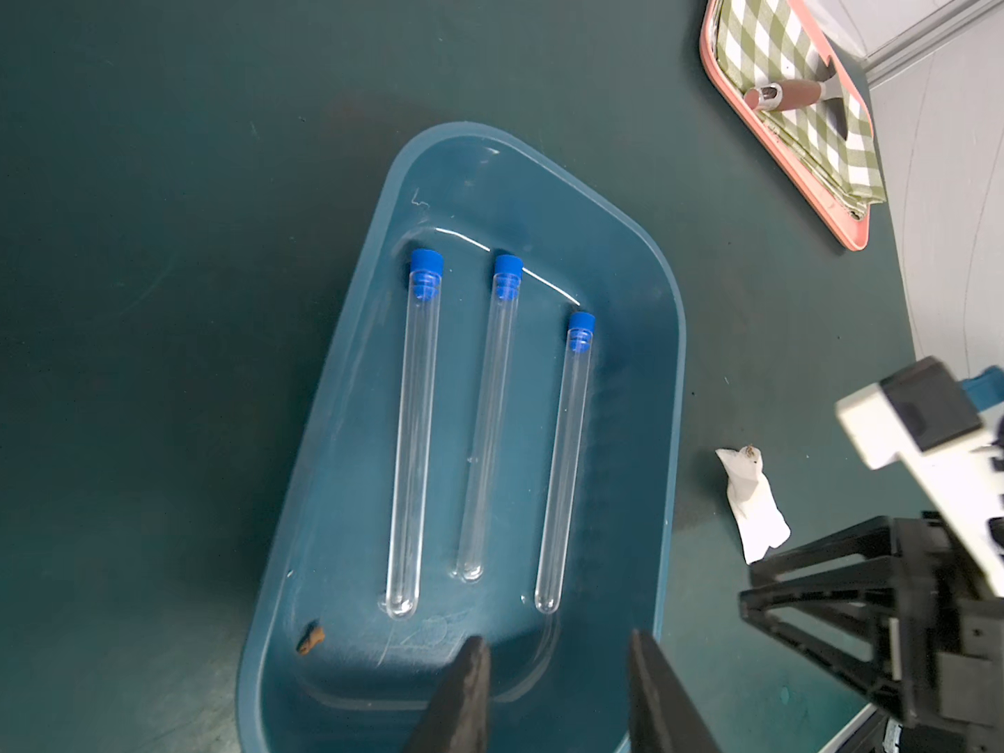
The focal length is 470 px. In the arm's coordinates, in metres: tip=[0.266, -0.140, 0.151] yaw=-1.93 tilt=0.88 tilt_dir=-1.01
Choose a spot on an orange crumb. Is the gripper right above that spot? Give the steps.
Orange crumb: at (312, 639)
Where the gripper would land: (374, 582)
Offset right in the picture ≈ -0.023 m
Offset up in the picture ≈ -0.018 m
Picture right, in the arm's axes = (cos(yaw), sin(yaw)) = (cos(-1.93), sin(-1.93)) = (-0.352, -0.936)
Picture up, in the arm's axes = (-sin(yaw), cos(yaw)) = (0.936, -0.352)
Move = offset right * picture right + offset up * picture up = -0.023 * (-0.352, -0.936) + (-0.018) * (0.936, -0.352) = (-0.009, 0.028) m
New position = tip + move = (0.266, -0.140) + (-0.009, 0.028) = (0.257, -0.112) m
Distance to move = sqrt((-0.009)^2 + 0.028^2) = 0.029 m
Lined up (within 0.02 m)? 0.029 >= 0.02, so no
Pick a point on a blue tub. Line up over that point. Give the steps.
Blue tub: at (670, 405)
Where the gripper would land: (374, 582)
Offset right in the picture ≈ 0.125 m
Offset up in the picture ≈ 0.077 m
Picture right, in the arm's axes = (cos(yaw), sin(yaw)) = (cos(-1.93), sin(-1.93)) = (-0.352, -0.936)
Picture up, in the arm's axes = (-sin(yaw), cos(yaw)) = (0.936, -0.352)
Move = offset right * picture right + offset up * picture up = 0.125 * (-0.352, -0.936) + 0.077 * (0.936, -0.352) = (0.028, -0.144) m
New position = tip + move = (0.266, -0.140) + (0.028, -0.144) = (0.294, -0.284) m
Distance to move = sqrt(0.028^2 + (-0.144)^2) = 0.147 m
Lined up already (within 0.02 m)? 0.147 >= 0.02, so no
